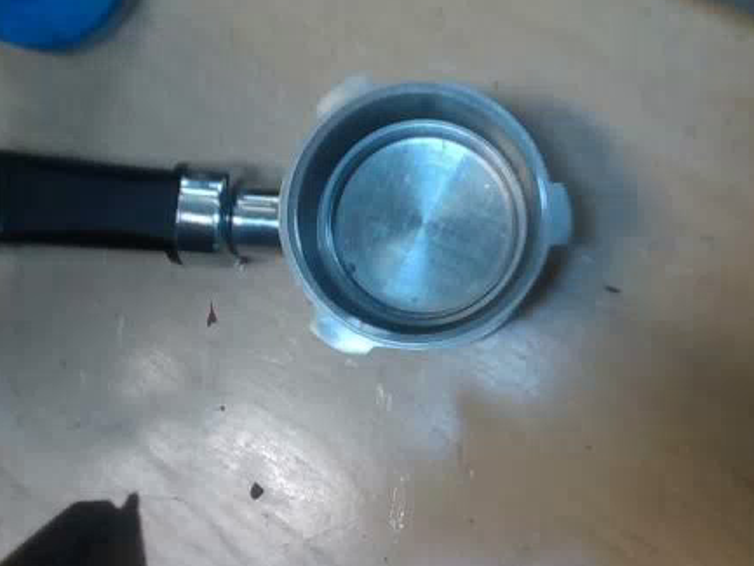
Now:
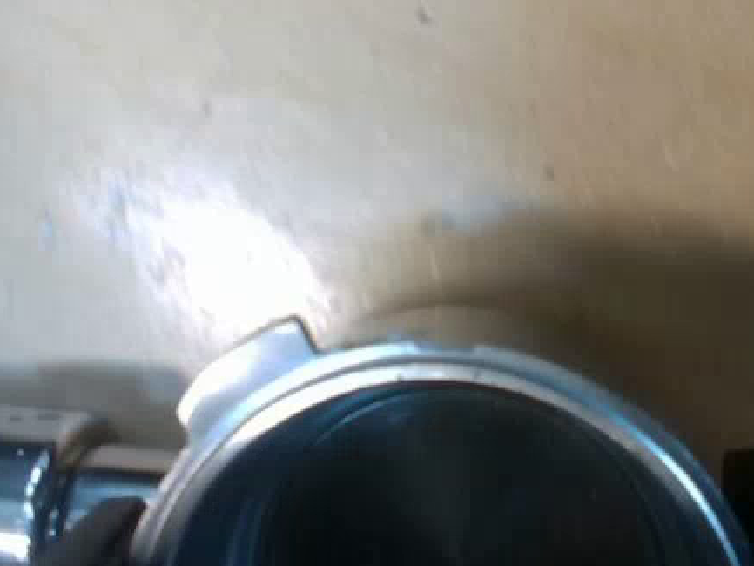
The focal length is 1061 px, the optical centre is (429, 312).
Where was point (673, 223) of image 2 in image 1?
[538, 94]
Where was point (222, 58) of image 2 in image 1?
[327, 11]
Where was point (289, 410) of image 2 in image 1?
[364, 105]
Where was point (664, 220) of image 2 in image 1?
[534, 92]
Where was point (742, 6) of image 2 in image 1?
out of view
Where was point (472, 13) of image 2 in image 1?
out of view
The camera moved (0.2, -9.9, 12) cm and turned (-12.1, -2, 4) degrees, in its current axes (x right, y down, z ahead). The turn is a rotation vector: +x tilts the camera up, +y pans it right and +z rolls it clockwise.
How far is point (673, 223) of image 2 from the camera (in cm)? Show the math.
Match in image 1: (538, 94)
Lens distortion: small
Corrected for the turn = (538, 94) rotated by (12.1, 2, -4) degrees = (560, -165)
Disparity in y = -165 - 223 = -388 px
Pixels from centre = -165 - 312 = -477 px
Depth = (focal length × move down - pixels from centre × move ahead) / disparity = (1061 × (-9.9) - (-477) × 12) / (-388) = (-10503.9 - (-5724)) / (-388) = -4779.9 / (-388) = 12.3 cm
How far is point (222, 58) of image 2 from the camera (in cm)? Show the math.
Match in image 1: (327, 11)
Lens distortion: small
Corrected for the turn = (327, 11) rotated by (12.1, 2, -4) degrees = (326, -241)
Disparity in y = -241 - 58 = -299 px
Pixels from centre = -241 - 312 = -553 px
Depth = (focal length × move down - pixels from centre × move ahead) / disparity = (1061 × (-9.9) - (-553) × 12) / (-299) = (-10503.9 - (-6636)) / (-299) = -3867.9 / (-299) = 12.9 cm
